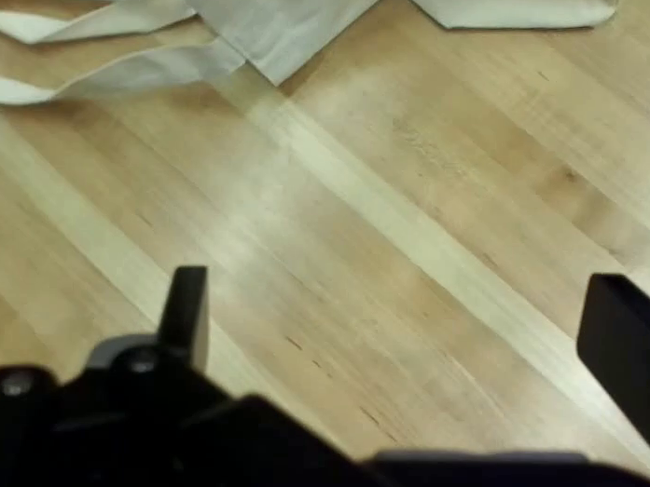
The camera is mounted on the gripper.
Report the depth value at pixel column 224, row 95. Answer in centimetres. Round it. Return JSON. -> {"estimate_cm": 43}
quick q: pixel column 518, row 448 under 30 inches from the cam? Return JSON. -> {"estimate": true}
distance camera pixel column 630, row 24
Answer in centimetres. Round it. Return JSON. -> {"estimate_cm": 43}
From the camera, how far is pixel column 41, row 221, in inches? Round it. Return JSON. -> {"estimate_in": 16}
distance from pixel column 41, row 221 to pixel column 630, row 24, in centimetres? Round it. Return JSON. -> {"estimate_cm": 38}
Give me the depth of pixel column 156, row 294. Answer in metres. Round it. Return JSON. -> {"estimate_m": 0.41}
